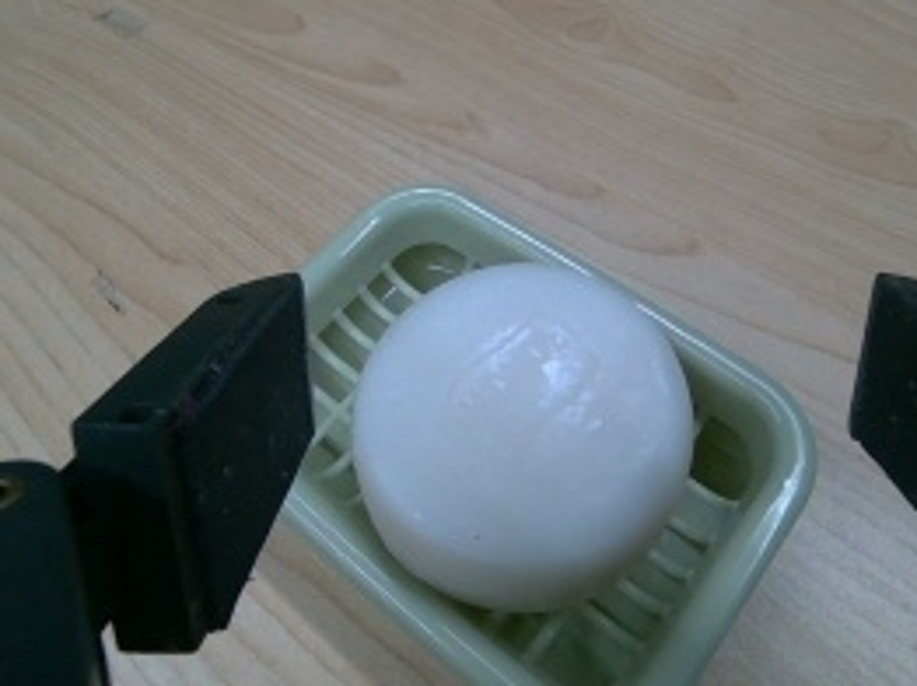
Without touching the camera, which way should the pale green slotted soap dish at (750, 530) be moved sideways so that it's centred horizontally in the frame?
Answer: left
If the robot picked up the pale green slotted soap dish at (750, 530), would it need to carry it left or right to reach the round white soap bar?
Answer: left
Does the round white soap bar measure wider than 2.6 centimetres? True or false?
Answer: true
